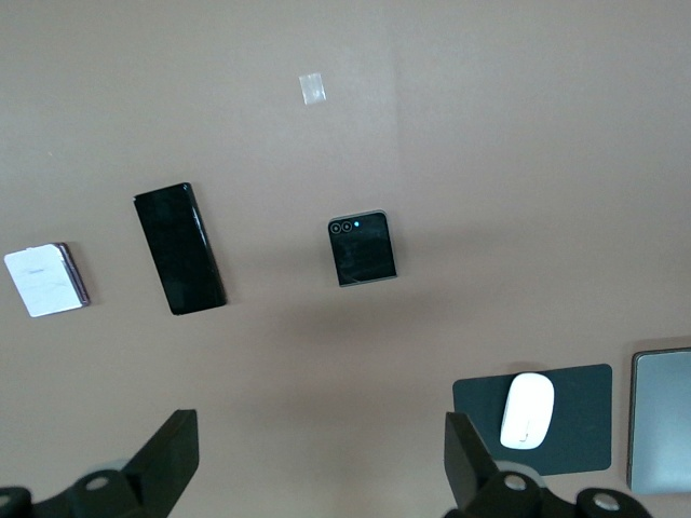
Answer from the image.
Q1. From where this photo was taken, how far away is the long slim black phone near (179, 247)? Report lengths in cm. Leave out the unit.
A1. 51.0

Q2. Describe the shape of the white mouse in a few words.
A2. Elongated oval with rounded ends

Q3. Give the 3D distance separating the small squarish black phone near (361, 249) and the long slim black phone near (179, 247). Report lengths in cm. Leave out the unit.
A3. 22.1

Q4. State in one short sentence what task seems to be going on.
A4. A gripper seems to be getting ready to handle the electronic devices laid out on a plain surface.

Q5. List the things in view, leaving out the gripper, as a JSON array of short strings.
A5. ["white folded item", "long black phone", "small squarish black phone", "small clear patch", "white mouse", "dark mouse pad", "flat silver-grey device"]

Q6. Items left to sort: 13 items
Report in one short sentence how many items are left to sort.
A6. There are 13 items left to sort.

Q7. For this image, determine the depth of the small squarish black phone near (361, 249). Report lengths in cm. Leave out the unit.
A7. 50.4

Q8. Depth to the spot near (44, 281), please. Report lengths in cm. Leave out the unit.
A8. 51.8

